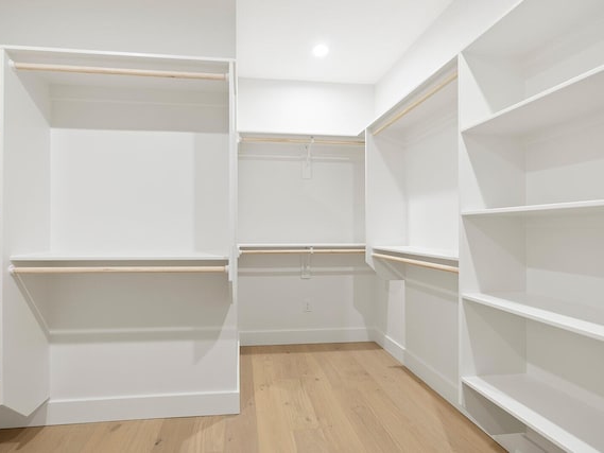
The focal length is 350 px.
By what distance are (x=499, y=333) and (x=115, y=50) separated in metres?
2.55

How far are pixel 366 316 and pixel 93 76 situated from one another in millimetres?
2964

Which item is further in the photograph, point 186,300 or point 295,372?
point 295,372

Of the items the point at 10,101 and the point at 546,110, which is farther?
the point at 10,101

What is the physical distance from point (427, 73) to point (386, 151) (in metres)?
0.62

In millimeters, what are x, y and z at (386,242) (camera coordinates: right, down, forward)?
(677, 128, 2821)

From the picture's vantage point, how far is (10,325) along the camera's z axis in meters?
1.67

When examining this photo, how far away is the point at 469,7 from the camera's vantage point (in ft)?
7.08

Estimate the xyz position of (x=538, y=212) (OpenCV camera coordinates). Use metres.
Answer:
(0.87, -0.05, 1.32)

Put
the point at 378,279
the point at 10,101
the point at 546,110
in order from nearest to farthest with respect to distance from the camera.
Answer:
1. the point at 546,110
2. the point at 10,101
3. the point at 378,279

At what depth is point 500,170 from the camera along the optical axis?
1.63 m

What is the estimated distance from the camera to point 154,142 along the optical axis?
2090mm

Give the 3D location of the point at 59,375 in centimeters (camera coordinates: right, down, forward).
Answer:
(-140, 86, 196)

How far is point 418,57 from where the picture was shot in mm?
2765

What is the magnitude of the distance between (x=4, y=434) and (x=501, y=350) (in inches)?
102

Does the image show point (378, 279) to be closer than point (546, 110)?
No

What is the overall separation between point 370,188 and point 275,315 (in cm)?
152

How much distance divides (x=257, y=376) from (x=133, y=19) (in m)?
2.51

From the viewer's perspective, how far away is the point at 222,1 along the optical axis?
2.07m

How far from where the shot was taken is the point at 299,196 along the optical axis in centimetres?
339

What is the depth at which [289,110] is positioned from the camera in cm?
344

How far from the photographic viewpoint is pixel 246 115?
3348 mm

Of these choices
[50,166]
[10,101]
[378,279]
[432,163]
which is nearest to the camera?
[10,101]
